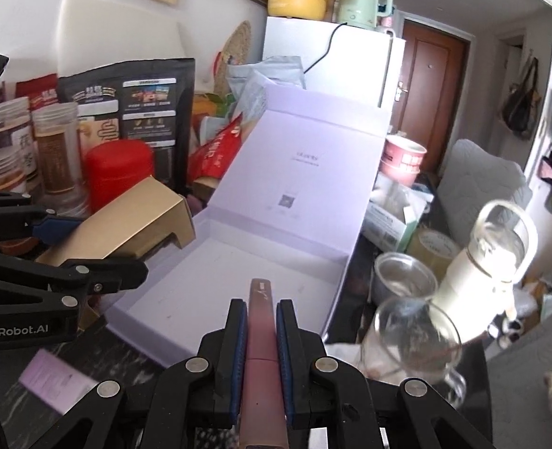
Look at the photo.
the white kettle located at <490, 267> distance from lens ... 27 cm
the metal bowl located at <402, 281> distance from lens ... 40 cm
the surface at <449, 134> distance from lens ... 316 cm
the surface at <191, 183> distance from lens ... 48 cm
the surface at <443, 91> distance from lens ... 301 cm
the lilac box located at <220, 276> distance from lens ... 38 cm
